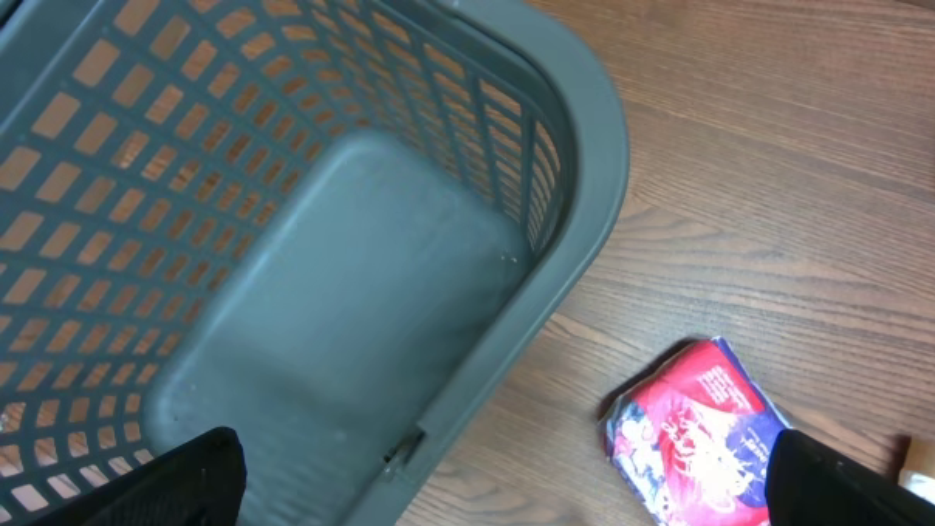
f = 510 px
The sideways correction needed to align the end effector with the grey basket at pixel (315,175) is 0.171 m left.
With the gripper as reference, the red packet sits to the right.
Moving straight along its axis, the tool tip reaches the level of the red packet after 0.221 m.
